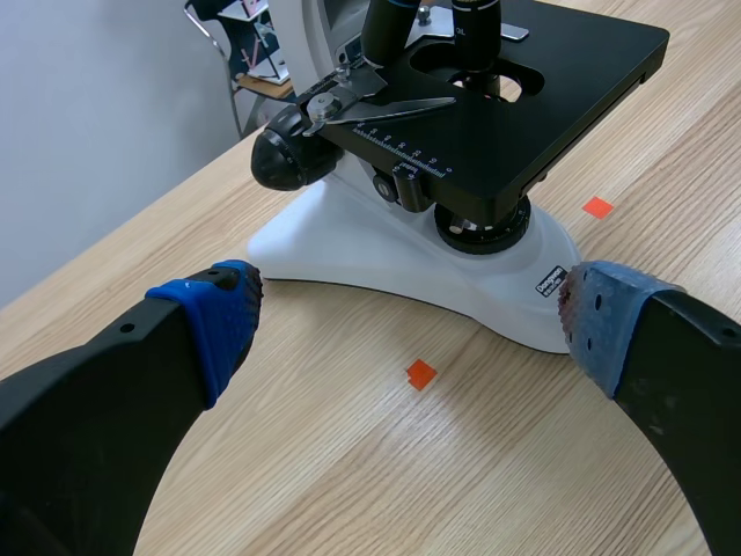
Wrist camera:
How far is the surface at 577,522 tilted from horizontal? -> 0 degrees
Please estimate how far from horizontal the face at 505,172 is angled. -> 3 degrees
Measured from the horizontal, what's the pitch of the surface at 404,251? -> 32 degrees
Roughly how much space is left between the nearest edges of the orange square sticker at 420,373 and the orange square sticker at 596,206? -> 7.7 inches
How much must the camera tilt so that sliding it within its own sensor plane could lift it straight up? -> 53 degrees
